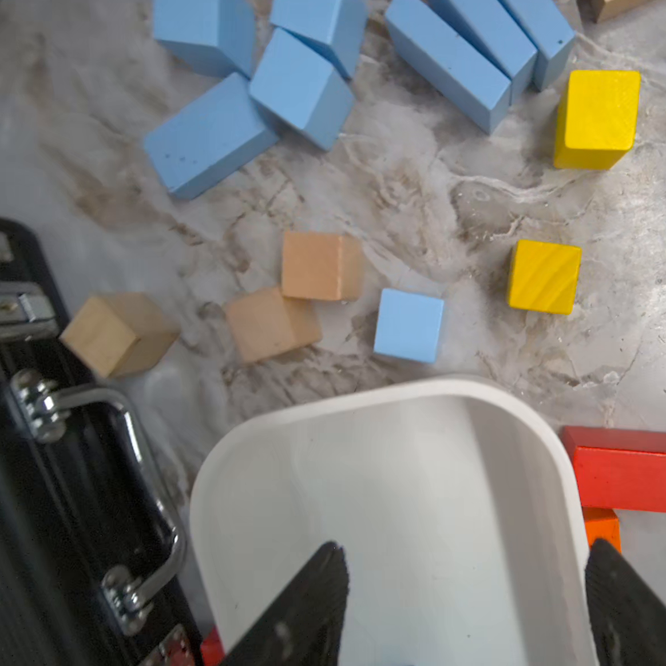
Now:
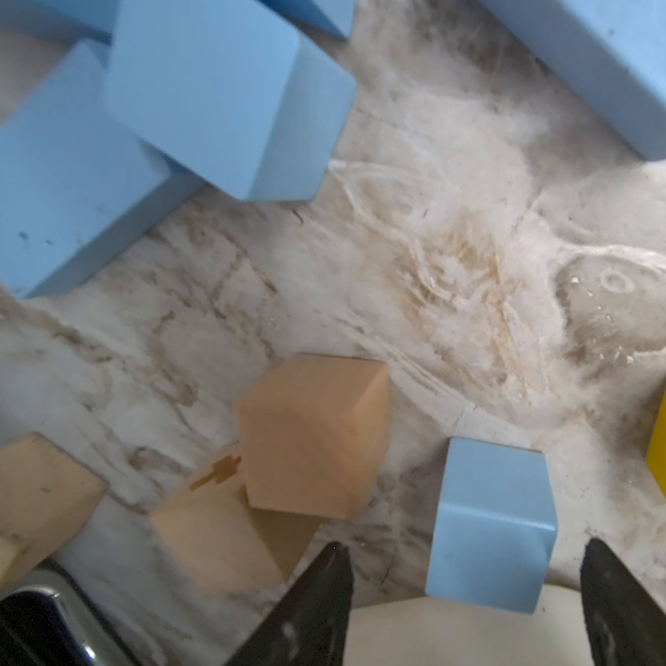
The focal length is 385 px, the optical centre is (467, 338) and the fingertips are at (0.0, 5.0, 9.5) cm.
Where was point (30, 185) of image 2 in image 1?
[192, 135]
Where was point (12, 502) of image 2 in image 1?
[133, 317]
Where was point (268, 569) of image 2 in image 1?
[288, 338]
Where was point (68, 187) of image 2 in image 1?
[211, 136]
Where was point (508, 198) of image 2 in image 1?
[425, 152]
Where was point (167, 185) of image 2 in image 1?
[261, 135]
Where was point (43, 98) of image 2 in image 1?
[207, 97]
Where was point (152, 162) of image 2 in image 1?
[256, 123]
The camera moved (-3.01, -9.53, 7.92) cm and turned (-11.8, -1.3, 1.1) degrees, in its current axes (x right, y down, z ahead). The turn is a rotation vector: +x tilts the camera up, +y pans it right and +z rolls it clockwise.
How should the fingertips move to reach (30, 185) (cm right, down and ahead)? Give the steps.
In image 1: (192, 135)
Lens distortion: small, but non-square pixels can throw off triangulation
Depth ≈ 9.3 cm
Right of the camera ≈ -10.6 cm
Down from the camera ≈ -3.5 cm
Offset = (right, down, depth) − fingertips = (-10.6, -3.5, 9.3) − (0.0, 5.0, 9.5) = (-10.6, -8.5, -0.2) cm
Is that point where the fingertips would close? no
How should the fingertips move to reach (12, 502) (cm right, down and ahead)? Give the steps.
In image 1: (133, 317)
Lens distortion: small
With the camera's turn undone = (133, 317) rotated by (11.8, 1.3, -1.1) degrees = (137, 243)
Parallax in y = 243 − 502 = -259 px
Pixels from centre = 243 − 338 = -95 px
Depth = (focal length × move down − pixels from centre × move ahead) / parallax = (385 × (-9.53) − (-95) × 7.92) / (-259) = (-3669.05 − (-752.4)) / (-259) = -2916.65 / (-259) = 11.3 cm
Right of the camera ≈ -13.4 cm
Down from the camera ≈ 4.5 cm
Offset = (right, down, depth) − fingertips = (-13.4, 4.5, 11.3) − (0.0, 5.0, 9.5) = (-13.4, -0.5, 1.8) cm
Is that point where the fingertips would close? no
